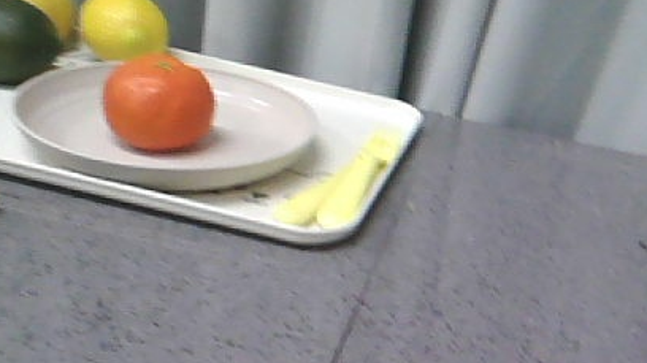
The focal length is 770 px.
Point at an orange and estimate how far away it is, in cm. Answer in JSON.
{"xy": [156, 99], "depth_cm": 50.2}
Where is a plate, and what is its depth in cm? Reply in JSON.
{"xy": [262, 132], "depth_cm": 58.2}
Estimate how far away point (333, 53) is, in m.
0.698
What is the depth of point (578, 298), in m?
0.444
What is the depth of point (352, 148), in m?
0.602
